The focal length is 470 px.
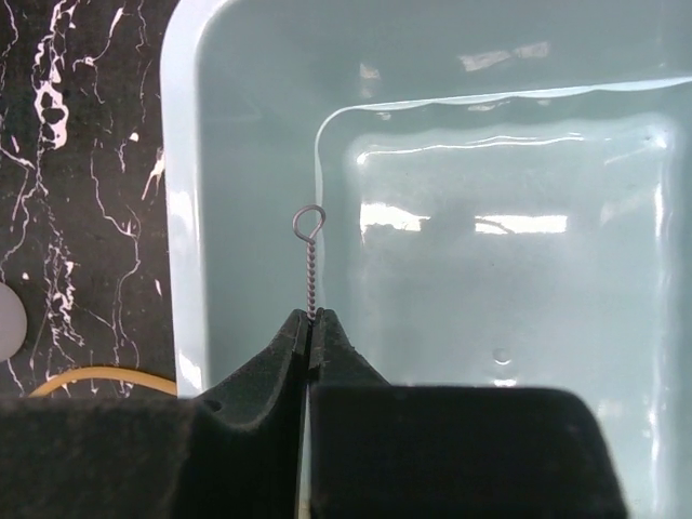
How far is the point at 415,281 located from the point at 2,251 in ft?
0.923

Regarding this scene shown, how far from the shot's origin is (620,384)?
0.785ft

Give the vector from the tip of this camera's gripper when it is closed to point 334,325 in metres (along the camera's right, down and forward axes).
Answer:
(0.008, -0.002, -0.024)

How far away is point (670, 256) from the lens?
0.740ft

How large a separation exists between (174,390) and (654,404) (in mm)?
270

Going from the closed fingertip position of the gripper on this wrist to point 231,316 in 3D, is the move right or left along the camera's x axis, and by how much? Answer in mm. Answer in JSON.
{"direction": "left", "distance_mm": 25}

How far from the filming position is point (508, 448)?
32mm

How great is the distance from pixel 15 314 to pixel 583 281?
35.0 cm

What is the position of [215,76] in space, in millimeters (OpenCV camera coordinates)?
(-37, -52, 133)

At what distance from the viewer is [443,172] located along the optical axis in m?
0.249

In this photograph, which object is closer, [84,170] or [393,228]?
[393,228]

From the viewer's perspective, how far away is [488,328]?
25.1 cm

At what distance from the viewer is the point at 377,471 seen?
3.0 centimetres

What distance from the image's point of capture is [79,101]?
11.62 inches

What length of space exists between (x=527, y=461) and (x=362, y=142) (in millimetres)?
230

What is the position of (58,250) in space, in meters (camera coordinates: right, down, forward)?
(-0.191, -0.006, 0.306)

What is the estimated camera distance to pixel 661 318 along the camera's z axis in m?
0.231

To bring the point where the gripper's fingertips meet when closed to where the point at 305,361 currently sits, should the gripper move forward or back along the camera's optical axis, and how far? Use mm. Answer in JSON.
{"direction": "back", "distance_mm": 47}

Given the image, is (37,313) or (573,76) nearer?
(573,76)

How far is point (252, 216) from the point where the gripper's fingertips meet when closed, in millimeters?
43

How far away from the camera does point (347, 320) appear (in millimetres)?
264

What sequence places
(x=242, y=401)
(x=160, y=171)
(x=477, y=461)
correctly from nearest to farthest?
1. (x=477, y=461)
2. (x=242, y=401)
3. (x=160, y=171)

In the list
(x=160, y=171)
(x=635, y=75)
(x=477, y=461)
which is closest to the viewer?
(x=477, y=461)

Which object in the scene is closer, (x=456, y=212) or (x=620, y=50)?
(x=620, y=50)

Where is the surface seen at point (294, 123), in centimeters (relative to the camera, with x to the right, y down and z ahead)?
(-2.1, -5.6, 19.2)
